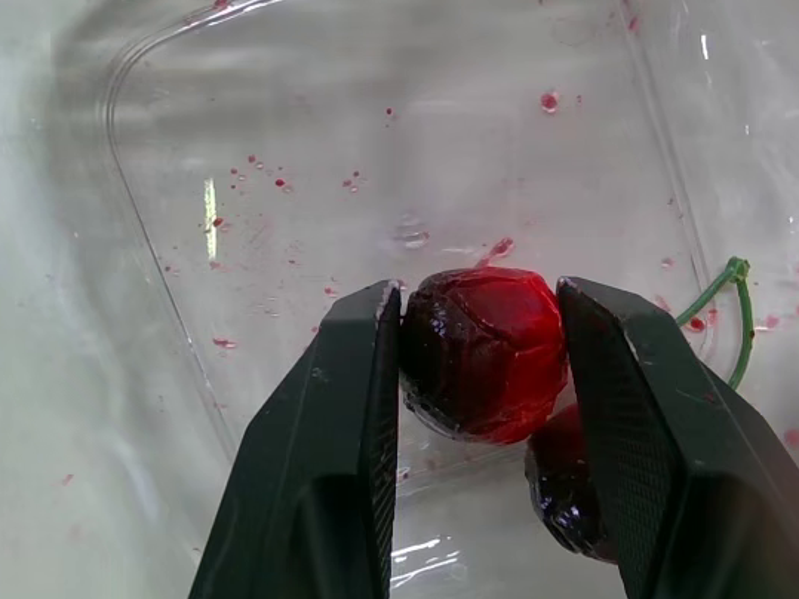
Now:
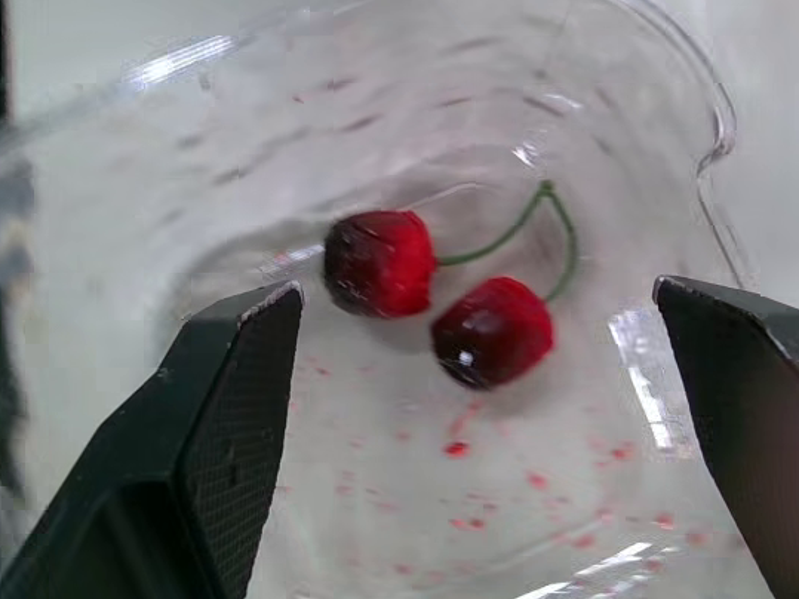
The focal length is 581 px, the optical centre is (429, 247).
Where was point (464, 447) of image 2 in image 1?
hidden
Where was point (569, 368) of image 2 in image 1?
[642, 197]
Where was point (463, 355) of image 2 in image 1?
moved
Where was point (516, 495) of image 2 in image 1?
hidden
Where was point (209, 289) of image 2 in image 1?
[116, 55]
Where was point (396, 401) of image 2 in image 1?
[390, 230]
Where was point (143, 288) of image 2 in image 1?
[16, 49]
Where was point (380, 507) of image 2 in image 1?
hidden
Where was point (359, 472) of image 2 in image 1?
hidden
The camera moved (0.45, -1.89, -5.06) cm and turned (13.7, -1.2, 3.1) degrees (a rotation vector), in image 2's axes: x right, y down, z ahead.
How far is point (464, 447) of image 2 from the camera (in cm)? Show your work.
Same point in image 1: hidden, so can't triangulate
Estimated depth: about 16.1 cm
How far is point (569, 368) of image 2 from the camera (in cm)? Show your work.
Same point in image 1: (642, 197)
Lens distortion: small
Corrected for the turn = (642, 197) rotated by (-13.7, 1.2, -3.1) degrees = (658, 325)
Disparity in x = 658 - 569 = 89 px
Pixels from centre = 658 - 429 = 229 px
Depth = (focal length * move right - pixels from centre * move ahead) / disparity = (581 * 0.45 - 229 * (-5.06)) / 89 = (261.45 - (-1158.74)) / 89 = 1420.19 / 89 = 16.0 cm
